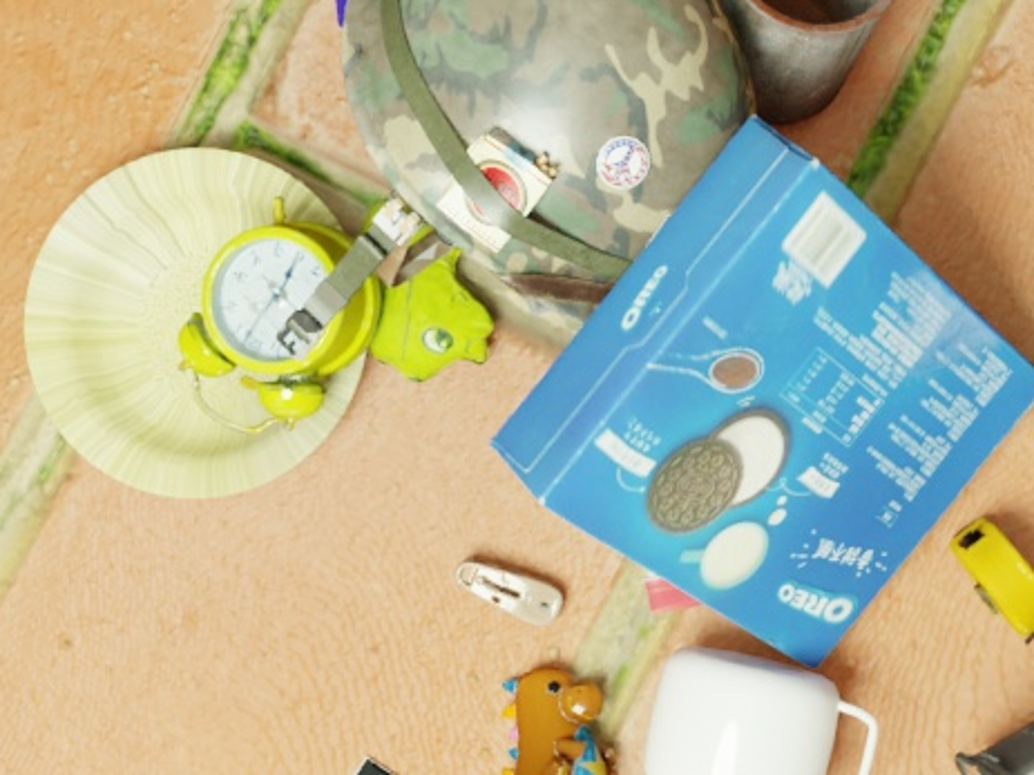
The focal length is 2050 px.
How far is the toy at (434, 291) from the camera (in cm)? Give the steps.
Edges: (393, 198), (473, 363)
Real size ≈ 9.8 cm
Size in pixels = √((473 - 393)² + (363 - 198)²) = 183 px
Depth = focal length · real size / size in pixels = 2050 · 9.8 / 183 = 109.8 cm
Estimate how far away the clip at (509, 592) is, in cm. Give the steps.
Edges: (454, 571), (561, 611)
Real size ≈ 6.1 cm
Size in pixels = √((561 - 454)² + (611 - 571)²) = 114 px
Depth = focal length · real size / size in pixels = 2050 · 6.1 / 114 = 109.7 cm
